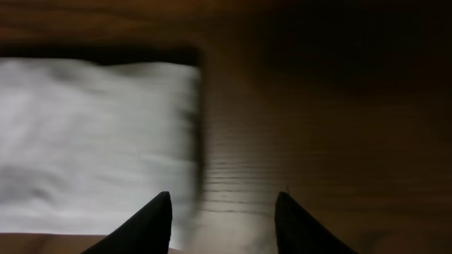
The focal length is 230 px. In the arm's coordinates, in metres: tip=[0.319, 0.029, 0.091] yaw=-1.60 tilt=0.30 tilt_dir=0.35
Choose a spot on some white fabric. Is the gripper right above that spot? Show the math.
White fabric: pixel (97, 140)
Spot straight below the gripper: (238, 149)
Error right in the picture ≈ -0.131 m
Error up in the picture ≈ 0.003 m
Picture right, in the arm's axes = (cos(yaw), sin(yaw)) = (cos(-1.60), sin(-1.60)) = (-0.029, -1.000)
Picture up, in the arm's axes = (-sin(yaw), cos(yaw)) = (1.000, -0.029)
Move = error right × picture right + error up × picture up = -0.131 × (-0.029, -1.000) + 0.003 × (1.000, -0.029) = (0.007, 0.131) m
Target = tip + move = (0.319, 0.029) + (0.007, 0.131) = (0.326, 0.160) m
Length of the move = √(0.007² + 0.131²) = 0.131 m
Lined up (within 0.02 m)? 0.131 ≥ 0.02, so no
